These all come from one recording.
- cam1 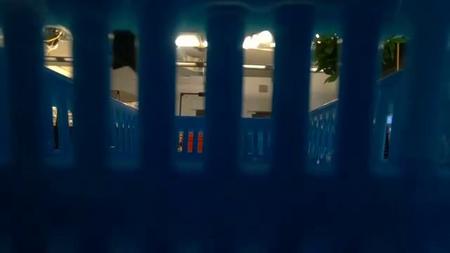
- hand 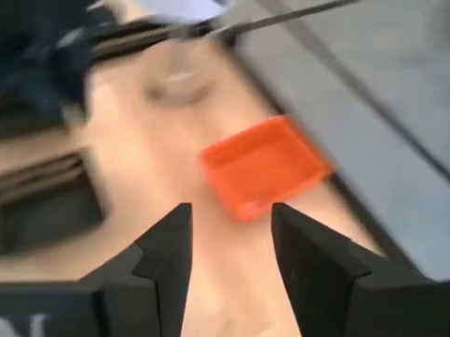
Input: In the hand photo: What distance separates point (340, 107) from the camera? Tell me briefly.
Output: The distance between the lens and point (340, 107) is 1.66 m.
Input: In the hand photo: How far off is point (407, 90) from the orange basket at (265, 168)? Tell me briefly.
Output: A string stretched from the orange basket at (265, 168) to point (407, 90) would measure 1.69 m.
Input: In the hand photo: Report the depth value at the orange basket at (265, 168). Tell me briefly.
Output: The orange basket at (265, 168) appears at a camera distance of 0.50 m.
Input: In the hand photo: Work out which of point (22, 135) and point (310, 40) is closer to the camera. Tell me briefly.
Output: Between point (310, 40) and point (22, 135), the nearer to the camera turns out to be point (22, 135).
